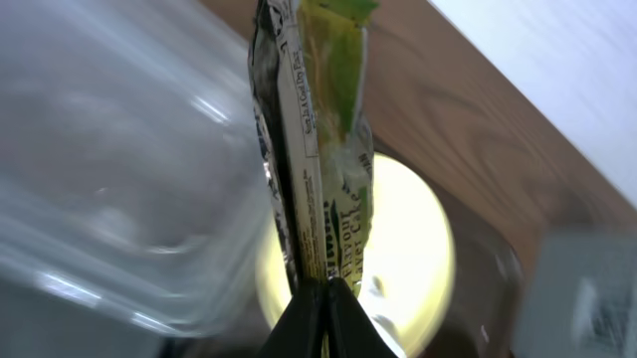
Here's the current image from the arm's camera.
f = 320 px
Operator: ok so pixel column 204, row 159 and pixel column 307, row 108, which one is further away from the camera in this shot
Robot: Pixel column 204, row 159
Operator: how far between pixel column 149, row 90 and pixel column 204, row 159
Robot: ~61 mm
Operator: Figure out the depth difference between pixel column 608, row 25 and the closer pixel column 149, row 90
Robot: ~67 mm
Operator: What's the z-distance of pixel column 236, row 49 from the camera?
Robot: ~260 mm
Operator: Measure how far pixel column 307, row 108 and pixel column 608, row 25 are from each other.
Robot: ~365 mm
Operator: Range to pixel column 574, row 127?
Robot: ~424 mm
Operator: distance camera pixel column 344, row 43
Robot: ~100 mm
